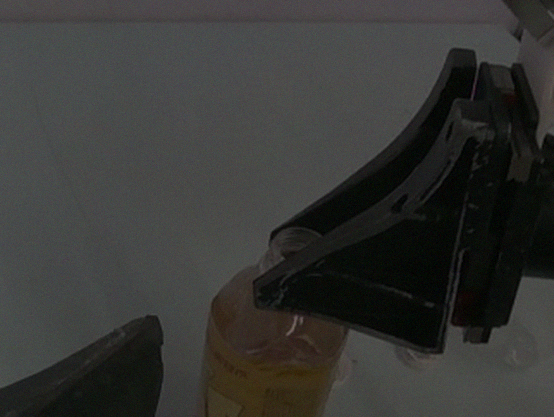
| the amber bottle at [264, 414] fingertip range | 0.185m |
